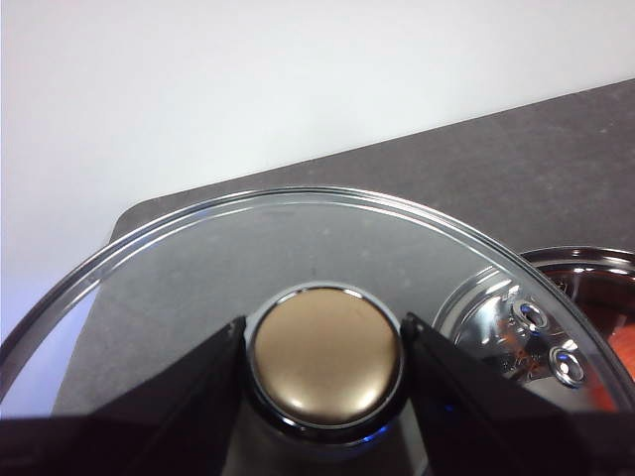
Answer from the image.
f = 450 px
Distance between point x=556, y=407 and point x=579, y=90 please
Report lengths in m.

0.940 metres

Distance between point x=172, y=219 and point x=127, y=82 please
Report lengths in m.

0.611 metres

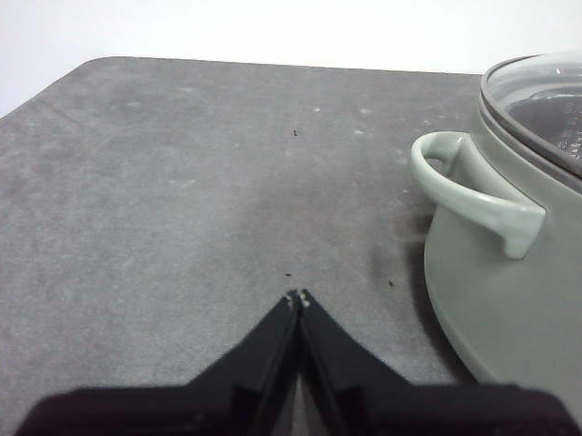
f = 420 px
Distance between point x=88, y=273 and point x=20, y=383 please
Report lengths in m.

0.085 metres

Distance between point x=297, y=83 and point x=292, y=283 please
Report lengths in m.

0.441 metres

